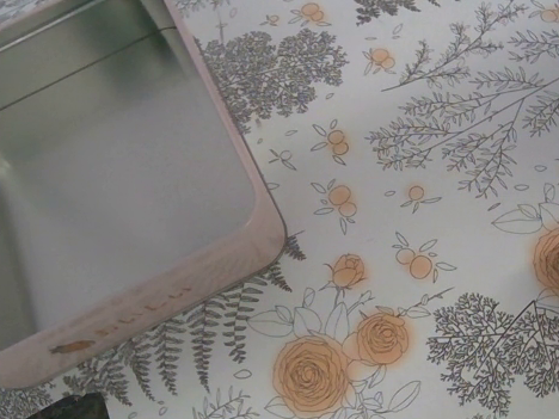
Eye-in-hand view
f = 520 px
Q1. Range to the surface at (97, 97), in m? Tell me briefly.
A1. Measured from the camera, the surface at (97, 97) is 0.360 m away.

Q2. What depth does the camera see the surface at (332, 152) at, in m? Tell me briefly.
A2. The surface at (332, 152) has a depth from the camera of 0.304 m.

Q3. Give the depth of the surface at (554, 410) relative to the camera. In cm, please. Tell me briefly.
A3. The surface at (554, 410) is at a depth of 22.8 cm.

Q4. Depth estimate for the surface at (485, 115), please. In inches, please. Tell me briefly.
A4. The depth of the surface at (485, 115) is 11.4 in.

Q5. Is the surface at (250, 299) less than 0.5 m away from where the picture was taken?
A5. yes

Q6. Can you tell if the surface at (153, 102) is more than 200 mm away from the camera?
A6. yes

